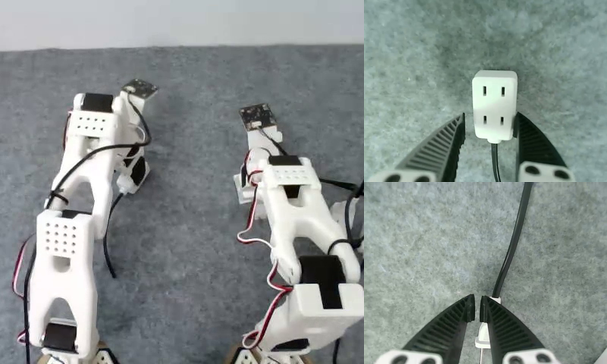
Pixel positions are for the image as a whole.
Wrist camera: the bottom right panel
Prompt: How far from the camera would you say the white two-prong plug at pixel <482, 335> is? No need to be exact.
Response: I'd say 0.14 metres.

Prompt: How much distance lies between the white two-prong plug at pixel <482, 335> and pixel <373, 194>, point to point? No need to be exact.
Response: My estimate is 0.13 metres.

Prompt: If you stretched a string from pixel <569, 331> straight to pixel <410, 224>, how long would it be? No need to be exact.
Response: approx 0.15 metres

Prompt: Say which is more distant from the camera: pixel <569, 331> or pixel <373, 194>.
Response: I think pixel <569, 331>.

